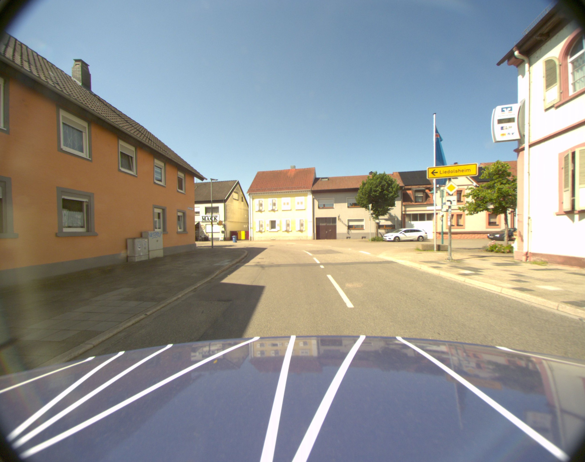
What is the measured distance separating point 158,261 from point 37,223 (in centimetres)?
487

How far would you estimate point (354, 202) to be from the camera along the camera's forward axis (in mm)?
28508

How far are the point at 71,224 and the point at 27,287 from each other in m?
2.52

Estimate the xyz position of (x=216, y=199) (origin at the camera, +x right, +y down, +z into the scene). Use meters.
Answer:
(-12.22, -5.38, 32.33)

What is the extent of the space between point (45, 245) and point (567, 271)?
16.6 meters

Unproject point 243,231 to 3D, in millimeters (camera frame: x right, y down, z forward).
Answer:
(-8084, -335, 32942)

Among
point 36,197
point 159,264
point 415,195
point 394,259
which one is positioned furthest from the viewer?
point 415,195

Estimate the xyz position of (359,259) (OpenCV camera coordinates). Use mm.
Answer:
(3622, 1465, 11347)

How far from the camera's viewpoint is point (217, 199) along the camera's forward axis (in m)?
32.1

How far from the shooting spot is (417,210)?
2677 cm

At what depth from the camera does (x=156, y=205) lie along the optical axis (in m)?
11.8

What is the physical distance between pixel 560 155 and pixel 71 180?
16.7 meters

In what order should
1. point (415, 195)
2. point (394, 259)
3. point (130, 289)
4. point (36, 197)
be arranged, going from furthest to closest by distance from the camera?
1. point (415, 195)
2. point (394, 259)
3. point (36, 197)
4. point (130, 289)

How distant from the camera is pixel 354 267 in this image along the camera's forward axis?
893 centimetres

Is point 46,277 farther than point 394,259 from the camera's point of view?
No

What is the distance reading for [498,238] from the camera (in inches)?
876

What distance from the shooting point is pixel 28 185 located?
602 cm

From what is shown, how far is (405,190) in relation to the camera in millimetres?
27962

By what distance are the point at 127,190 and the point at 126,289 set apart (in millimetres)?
6170

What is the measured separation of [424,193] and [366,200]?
880cm

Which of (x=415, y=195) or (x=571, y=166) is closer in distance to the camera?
(x=571, y=166)

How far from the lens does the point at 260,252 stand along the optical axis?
642 inches

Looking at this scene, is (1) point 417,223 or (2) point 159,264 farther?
(1) point 417,223
